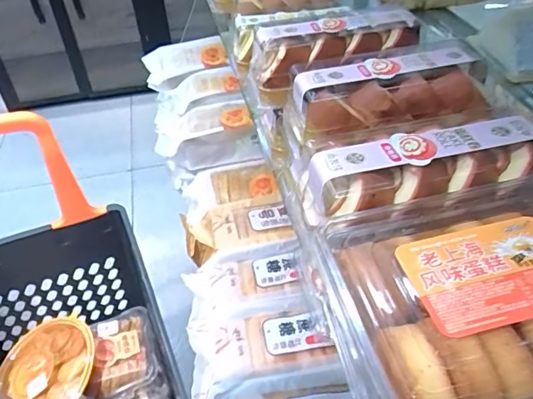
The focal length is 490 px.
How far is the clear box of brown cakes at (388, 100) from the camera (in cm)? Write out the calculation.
Edges: (289, 113), (485, 72)
Real size ≈ 19.6 cm
Size in pixels = √((485 − 289)² + (113 − 72)²) = 200 px
Depth = focal length × real size / size in pixels = 490 × 19.6 / 200 = 48.0 cm
